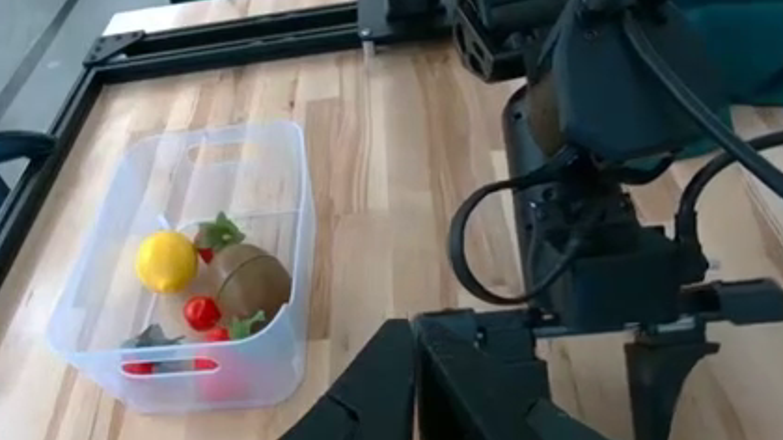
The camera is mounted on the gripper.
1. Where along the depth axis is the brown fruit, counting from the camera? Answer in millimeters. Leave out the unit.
400
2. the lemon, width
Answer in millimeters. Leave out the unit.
41
